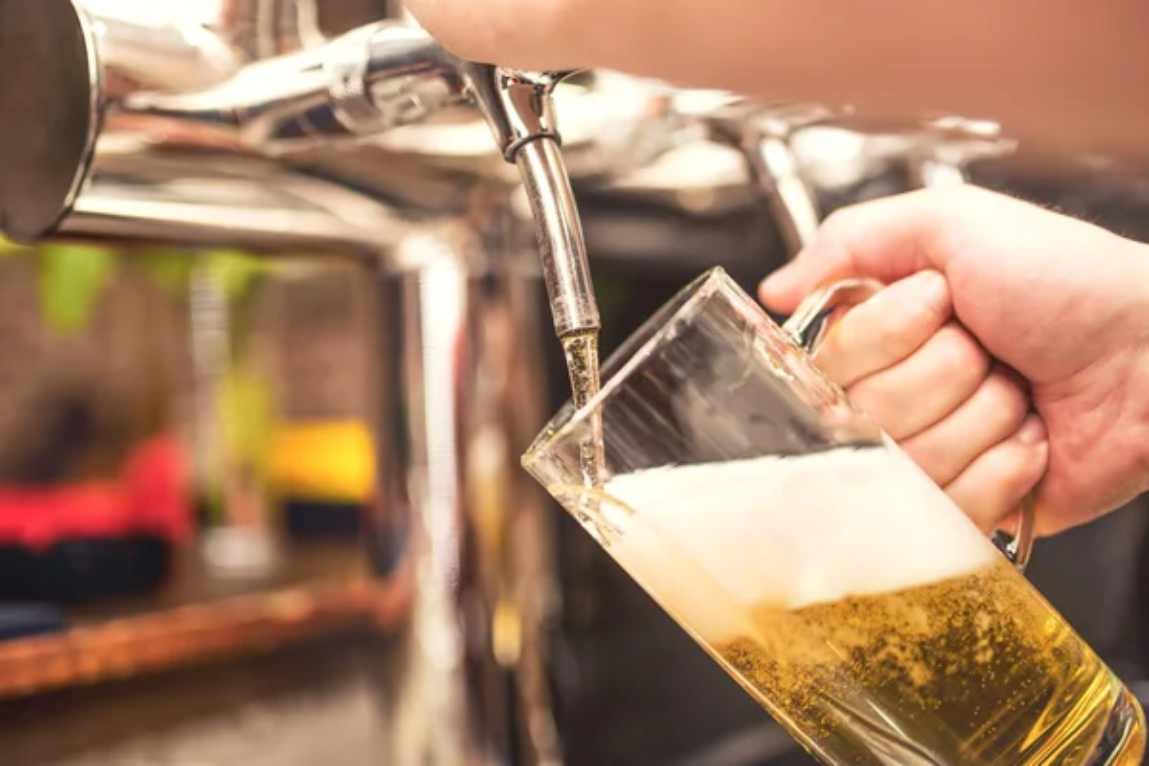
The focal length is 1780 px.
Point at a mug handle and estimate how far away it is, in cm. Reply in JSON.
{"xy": [812, 339], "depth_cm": 58.7}
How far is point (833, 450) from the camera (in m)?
0.522
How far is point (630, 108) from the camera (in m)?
0.677
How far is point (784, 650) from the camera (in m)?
0.513
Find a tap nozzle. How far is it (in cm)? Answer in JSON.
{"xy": [540, 182], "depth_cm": 52.0}
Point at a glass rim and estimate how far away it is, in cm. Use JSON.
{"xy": [627, 360], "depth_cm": 53.3}
